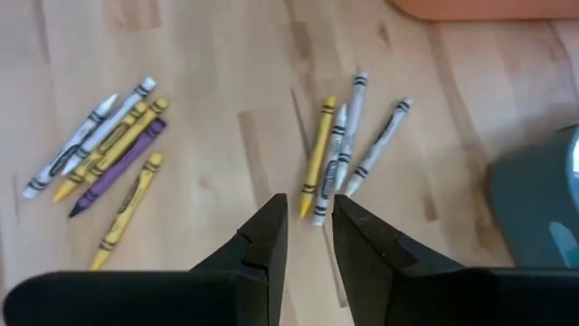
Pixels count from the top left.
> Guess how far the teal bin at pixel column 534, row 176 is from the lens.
Its depth is about 17.0 cm.
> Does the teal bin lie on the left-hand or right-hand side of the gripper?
From what I can see, right.
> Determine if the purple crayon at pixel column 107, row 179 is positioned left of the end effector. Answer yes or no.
Yes
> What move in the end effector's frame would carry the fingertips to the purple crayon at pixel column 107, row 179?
Move the gripper 13.9 cm to the left, 2.9 cm down and 9.3 cm forward.
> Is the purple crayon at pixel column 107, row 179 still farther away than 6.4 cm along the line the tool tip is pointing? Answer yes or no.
Yes
